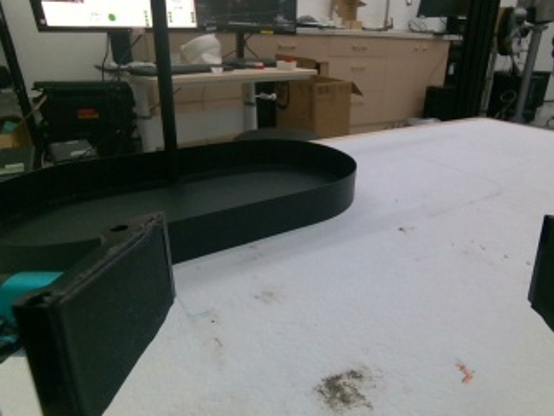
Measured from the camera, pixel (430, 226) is 29.0 cm away.
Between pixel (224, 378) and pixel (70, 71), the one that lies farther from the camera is pixel (70, 71).
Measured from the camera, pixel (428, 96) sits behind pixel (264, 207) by 296.2 cm.
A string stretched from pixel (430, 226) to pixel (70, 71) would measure 303.9 cm.
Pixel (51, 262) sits 21.8 cm from the camera.
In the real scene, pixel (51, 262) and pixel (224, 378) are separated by 12.1 cm, point to point.
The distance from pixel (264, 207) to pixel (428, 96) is 340.8 cm.
